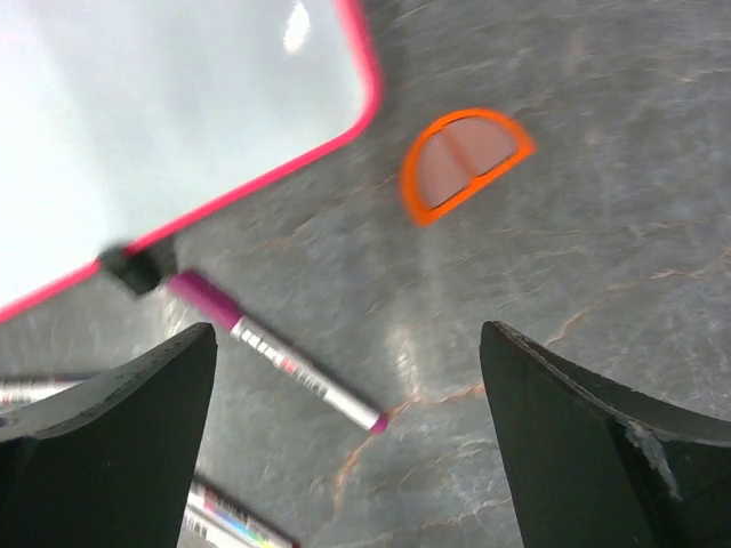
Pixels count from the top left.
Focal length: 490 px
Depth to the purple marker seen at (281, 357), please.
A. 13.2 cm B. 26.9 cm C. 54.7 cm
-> B
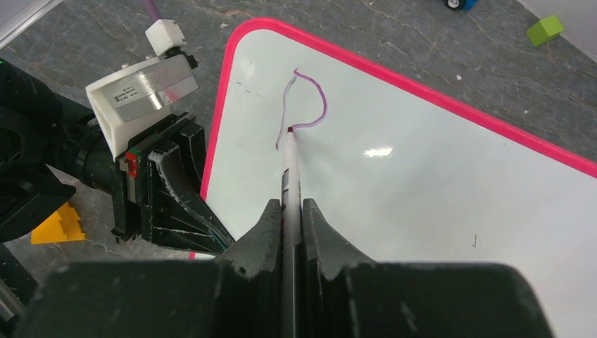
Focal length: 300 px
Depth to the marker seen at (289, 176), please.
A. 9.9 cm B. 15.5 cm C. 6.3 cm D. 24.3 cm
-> B
